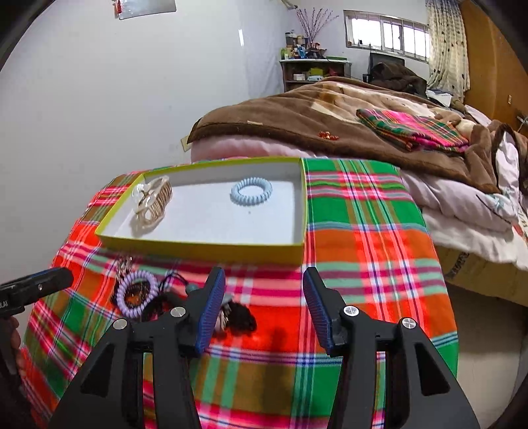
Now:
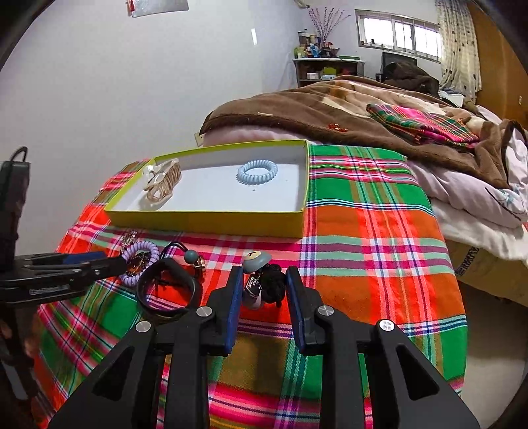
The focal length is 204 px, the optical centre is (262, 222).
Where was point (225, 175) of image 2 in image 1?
[218, 194]
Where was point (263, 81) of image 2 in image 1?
[249, 82]
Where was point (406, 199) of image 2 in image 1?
[402, 218]
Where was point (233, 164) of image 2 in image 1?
[225, 181]
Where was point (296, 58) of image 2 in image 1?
[283, 59]
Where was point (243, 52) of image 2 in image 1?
[230, 55]
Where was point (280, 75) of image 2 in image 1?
[266, 76]
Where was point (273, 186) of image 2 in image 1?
[268, 208]
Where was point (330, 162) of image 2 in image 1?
[325, 179]
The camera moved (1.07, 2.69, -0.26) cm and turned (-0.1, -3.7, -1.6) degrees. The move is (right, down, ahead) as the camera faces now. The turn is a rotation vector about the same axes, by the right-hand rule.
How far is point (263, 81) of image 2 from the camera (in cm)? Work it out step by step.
Same point in image 1: (249, 82)
Lens distortion: too large to triangulate
Estimated depth ~ 145.9 cm
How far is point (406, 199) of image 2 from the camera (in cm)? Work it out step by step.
Same point in image 1: (402, 218)
Lens distortion: too large to triangulate
Estimated depth ~ 19.8 cm
